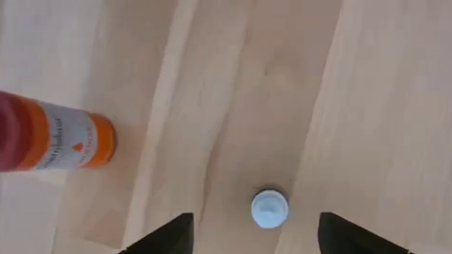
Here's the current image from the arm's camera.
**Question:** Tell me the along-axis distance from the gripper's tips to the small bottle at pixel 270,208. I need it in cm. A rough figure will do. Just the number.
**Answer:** 4

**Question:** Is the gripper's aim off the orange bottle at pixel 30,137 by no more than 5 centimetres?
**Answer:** No

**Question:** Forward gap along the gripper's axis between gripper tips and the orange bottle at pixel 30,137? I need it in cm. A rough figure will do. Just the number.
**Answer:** 4

